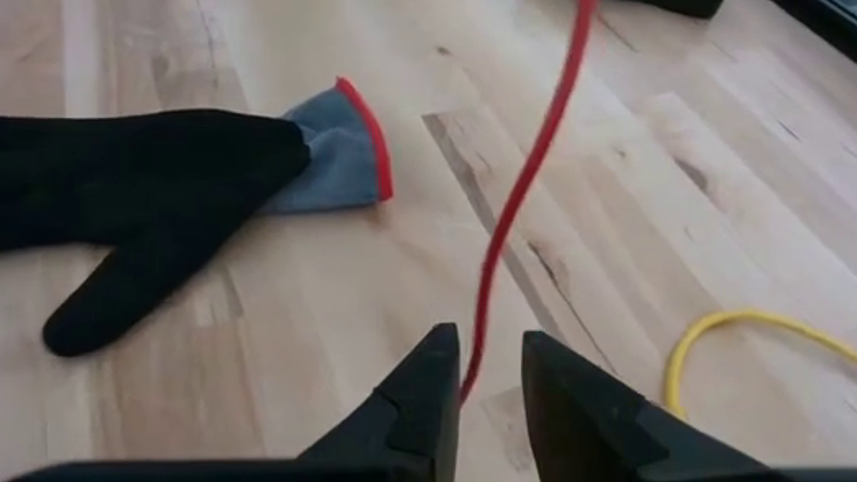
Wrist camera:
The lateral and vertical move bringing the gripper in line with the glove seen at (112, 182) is 15.7 centimeters to the left and 0.6 centimeters up.
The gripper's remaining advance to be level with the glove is 13.2 centimeters.
